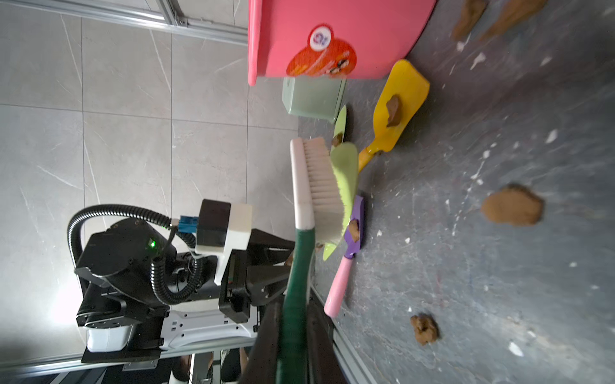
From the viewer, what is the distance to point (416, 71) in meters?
0.231

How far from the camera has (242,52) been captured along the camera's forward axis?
769mm

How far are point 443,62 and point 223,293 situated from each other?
0.309m

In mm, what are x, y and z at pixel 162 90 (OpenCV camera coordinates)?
(-449, -321, 724)

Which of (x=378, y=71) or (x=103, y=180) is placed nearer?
(x=378, y=71)

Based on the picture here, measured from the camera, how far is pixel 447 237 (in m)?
0.201

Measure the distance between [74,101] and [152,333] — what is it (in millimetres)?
720

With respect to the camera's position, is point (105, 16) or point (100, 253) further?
point (105, 16)

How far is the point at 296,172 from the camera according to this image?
5.11 inches

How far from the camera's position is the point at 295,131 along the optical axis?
81.6 centimetres

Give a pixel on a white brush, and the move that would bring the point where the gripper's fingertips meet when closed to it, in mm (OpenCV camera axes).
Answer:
(319, 189), offset (13, -52, 30)

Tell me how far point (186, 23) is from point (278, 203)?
0.637 metres

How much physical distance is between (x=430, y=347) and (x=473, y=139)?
19.2 centimetres

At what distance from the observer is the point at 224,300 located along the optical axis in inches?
8.81

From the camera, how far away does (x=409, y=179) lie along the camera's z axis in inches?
9.78

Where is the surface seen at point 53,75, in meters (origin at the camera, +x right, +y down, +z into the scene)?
(-0.747, -0.338, 0.662)

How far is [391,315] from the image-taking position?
27.4 centimetres
